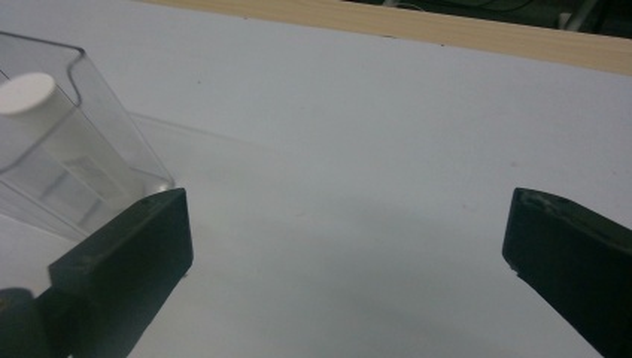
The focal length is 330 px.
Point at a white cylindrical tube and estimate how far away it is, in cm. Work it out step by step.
Pixel: (36, 105)
Edges: (55, 159), (87, 121)
Size in the image = sqrt((87 - 55)**2 + (159 - 121)**2) = 50 px
Actual size ~ 2.1 cm
Depth = focal length * actual size / size in the image = 330 * 2.1 / 50 = 13.9 cm
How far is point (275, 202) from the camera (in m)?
0.21
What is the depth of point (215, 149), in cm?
23.7
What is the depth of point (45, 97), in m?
0.14
